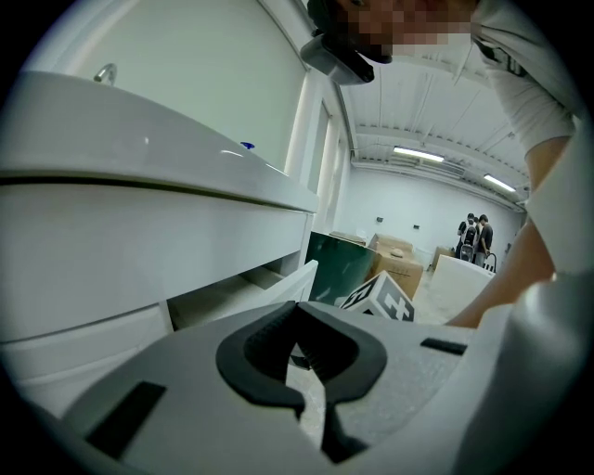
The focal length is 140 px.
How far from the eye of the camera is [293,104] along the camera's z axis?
3.734 ft

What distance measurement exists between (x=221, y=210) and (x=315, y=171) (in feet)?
7.441

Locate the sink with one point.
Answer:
(139, 176)

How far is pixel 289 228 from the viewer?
0.270m

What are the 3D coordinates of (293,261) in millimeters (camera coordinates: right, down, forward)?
(-1, 72, 362)

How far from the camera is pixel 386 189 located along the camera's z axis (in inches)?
146.29

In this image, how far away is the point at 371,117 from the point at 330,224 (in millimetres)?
2628

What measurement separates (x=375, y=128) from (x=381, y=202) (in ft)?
7.025

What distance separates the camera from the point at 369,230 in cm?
402.9

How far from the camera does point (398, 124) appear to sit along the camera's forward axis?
6.964 ft

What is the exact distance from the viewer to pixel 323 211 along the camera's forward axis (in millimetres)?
2483

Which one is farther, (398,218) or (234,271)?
(398,218)

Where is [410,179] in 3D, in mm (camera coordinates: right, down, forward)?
(3562, -1674, 3378)

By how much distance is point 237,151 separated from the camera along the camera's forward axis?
0.363ft

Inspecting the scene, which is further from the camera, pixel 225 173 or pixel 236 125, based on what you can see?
pixel 236 125

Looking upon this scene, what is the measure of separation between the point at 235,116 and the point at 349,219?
13.539 ft

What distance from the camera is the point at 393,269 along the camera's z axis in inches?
60.15

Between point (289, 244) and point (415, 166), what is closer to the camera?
point (289, 244)
